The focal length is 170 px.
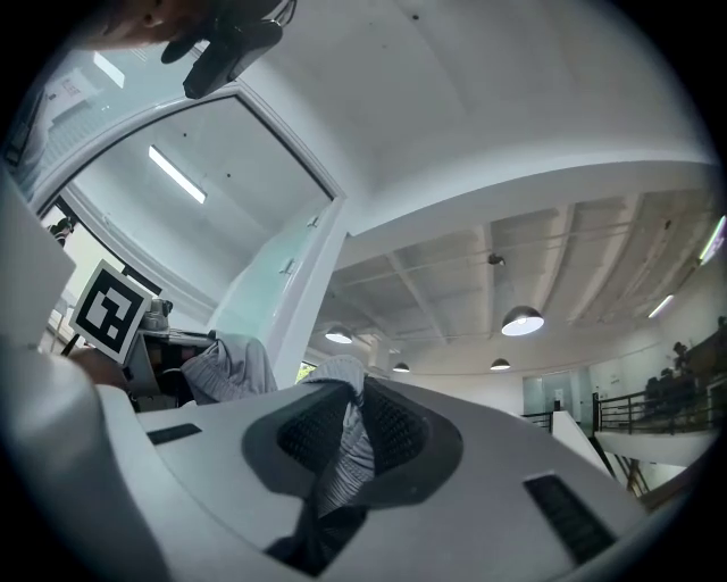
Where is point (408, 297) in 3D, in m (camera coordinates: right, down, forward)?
(1.073, 0.081, 3.856)

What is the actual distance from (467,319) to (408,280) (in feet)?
8.159

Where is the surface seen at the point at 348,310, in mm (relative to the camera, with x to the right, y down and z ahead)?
(-348, 445, 4404)

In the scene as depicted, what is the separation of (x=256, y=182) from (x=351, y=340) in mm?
3092

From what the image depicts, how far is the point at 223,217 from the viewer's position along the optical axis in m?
2.554

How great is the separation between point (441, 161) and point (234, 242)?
3891mm

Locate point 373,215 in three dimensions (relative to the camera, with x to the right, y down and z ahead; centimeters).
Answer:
(7.2, -48.9, 101.4)

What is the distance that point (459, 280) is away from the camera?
3195 millimetres

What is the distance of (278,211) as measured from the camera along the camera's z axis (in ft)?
7.872

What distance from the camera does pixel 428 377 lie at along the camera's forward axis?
5.254 meters

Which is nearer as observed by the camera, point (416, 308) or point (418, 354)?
point (416, 308)

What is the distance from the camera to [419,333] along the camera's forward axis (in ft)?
17.211

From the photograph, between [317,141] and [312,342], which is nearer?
[317,141]

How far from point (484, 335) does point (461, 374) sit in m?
1.423

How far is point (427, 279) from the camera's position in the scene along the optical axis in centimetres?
337.0

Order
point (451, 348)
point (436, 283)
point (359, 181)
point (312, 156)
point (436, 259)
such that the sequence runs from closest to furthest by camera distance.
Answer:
point (312, 156) < point (359, 181) < point (436, 259) < point (436, 283) < point (451, 348)

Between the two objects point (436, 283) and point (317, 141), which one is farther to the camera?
point (436, 283)

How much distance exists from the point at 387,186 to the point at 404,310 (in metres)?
3.538

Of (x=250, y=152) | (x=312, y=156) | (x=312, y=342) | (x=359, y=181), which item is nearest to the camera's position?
(x=312, y=156)

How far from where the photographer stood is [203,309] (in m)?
2.569

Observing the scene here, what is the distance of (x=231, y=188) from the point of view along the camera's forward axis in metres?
2.106

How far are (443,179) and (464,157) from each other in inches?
11.40

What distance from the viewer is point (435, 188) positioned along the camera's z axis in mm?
792
